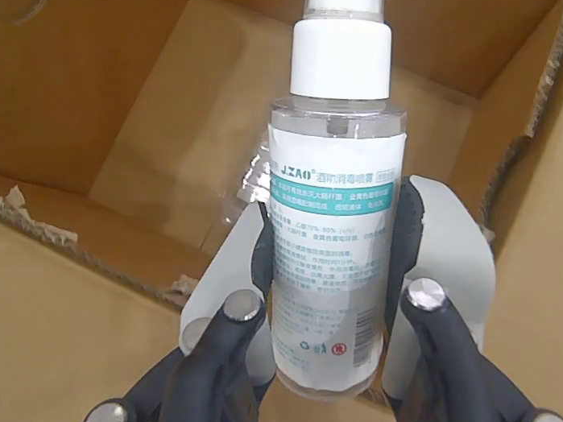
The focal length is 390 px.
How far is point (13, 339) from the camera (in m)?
0.165
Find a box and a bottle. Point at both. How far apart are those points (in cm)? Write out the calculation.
Box: pixel (72, 0), depth ≈ 24.8 cm
Bottle: pixel (337, 136), depth ≈ 10.2 cm
Offset in the image plane ≈ 21.4 cm
Depth offset = 24.8 − 10.2 = 14.6 cm
Distance = √(offset in the image plane² + depth offset²) = √(21.4² + 14.6²) = 25.9 cm
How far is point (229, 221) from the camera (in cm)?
34.5
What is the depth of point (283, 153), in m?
0.108
